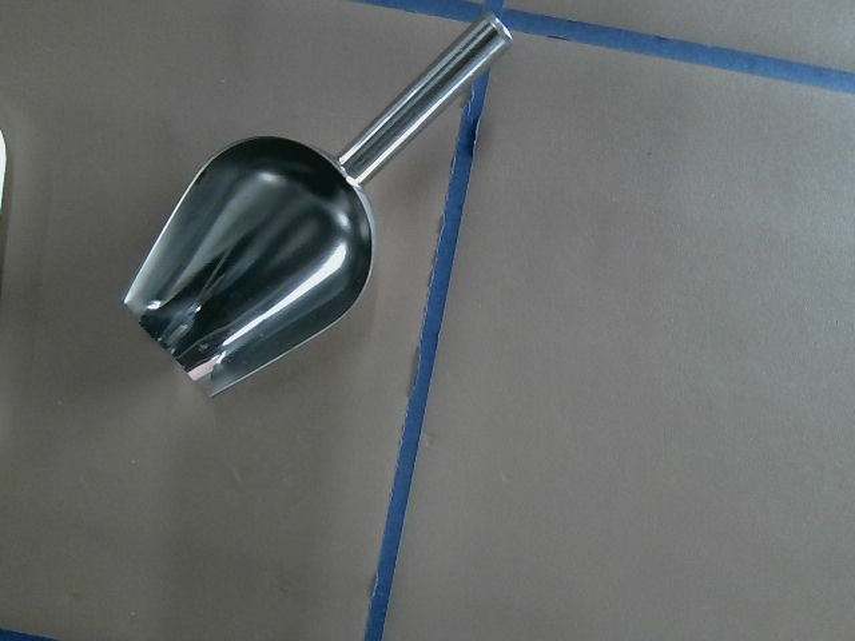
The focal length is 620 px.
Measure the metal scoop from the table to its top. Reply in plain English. I'd say 5.6cm.
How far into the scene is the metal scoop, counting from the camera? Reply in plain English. Around 30.6cm.
